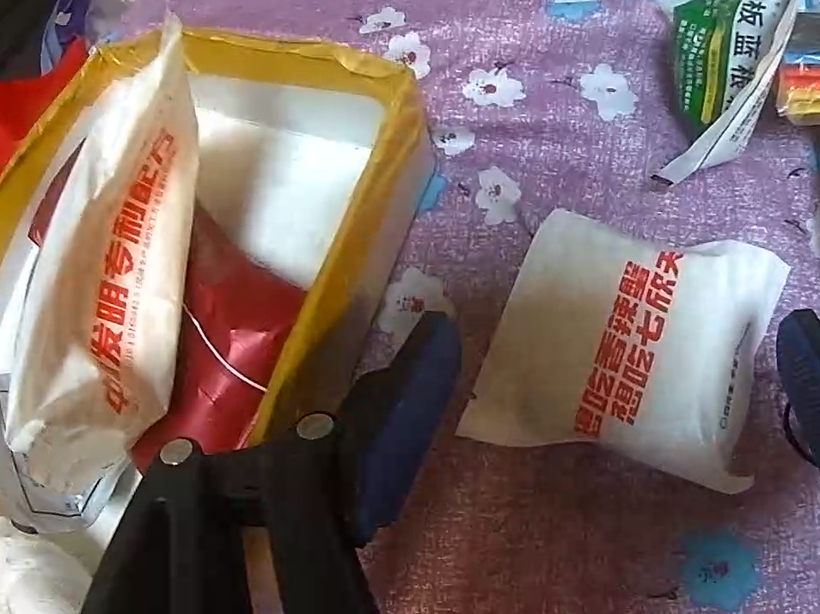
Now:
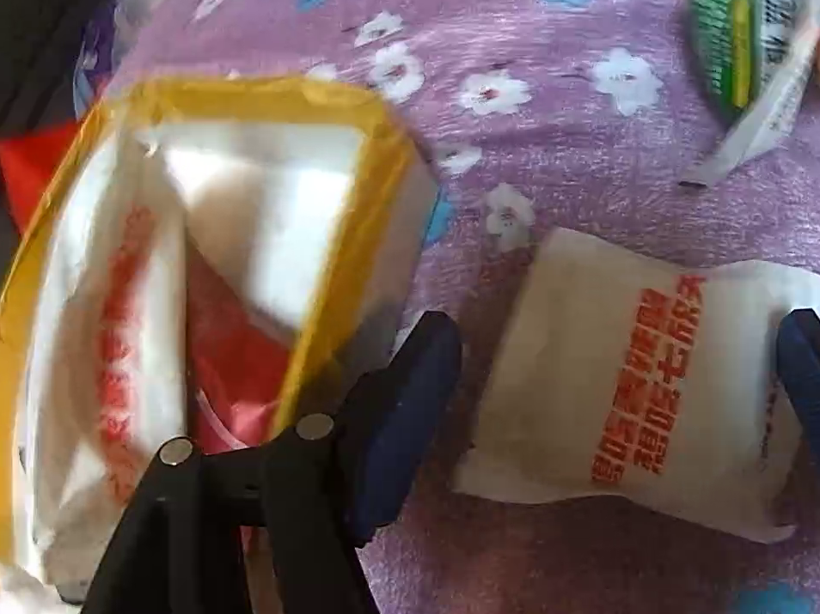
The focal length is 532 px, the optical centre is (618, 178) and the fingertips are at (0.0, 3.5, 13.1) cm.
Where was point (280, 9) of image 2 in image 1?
out of view
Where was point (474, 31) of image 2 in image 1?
[482, 31]
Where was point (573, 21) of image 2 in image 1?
[569, 35]
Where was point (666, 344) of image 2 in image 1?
[644, 311]
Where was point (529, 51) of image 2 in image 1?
[527, 56]
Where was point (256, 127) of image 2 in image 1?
[272, 88]
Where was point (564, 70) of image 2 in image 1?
[555, 77]
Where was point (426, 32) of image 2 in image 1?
[438, 27]
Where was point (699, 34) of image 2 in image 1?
[677, 58]
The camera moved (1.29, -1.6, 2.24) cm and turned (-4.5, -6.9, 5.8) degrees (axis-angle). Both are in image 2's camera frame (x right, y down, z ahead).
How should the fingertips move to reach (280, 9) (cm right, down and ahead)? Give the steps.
In image 1: out of view, so can't triangulate
Depth by eye ≈ 21.0 cm
Right of the camera ≈ -16.3 cm
Down from the camera ≈ -8.2 cm
From the fingertips = (right, down, depth) - fingertips = (-16.3, -8.2, 21.0) - (0.0, 3.5, 13.1) = (-16.3, -11.7, 7.9) cm
If I closed now, would that point be between the fingertips? no
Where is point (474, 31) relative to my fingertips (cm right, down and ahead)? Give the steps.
In image 1: (482, 31)
Lens distortion: small
Without the rotation = (482, 31) rotated by (4.5, 6.9, -5.8) degrees = (530, 1)
Disparity in x = 530 - 474 = 56 px
Pixels from centre = 530 - 618 = -88 px
Depth = (focal length · move right - pixels from centre · move ahead) / disparity = (532 · 1.29 - (-88) · 2.24) / 56 = (686.28 - (-197.12)) / 56 = 883.4 / 56 = 15.8 cm
Right of the camera ≈ -4.5 cm
Down from the camera ≈ -4.6 cm
From the fingertips = (right, down, depth) - fingertips = (-4.5, -4.6, 15.8) - (0.0, 3.5, 13.1) = (-4.5, -8.1, 2.7) cm
If I closed now, would that point be between the fingertips? no
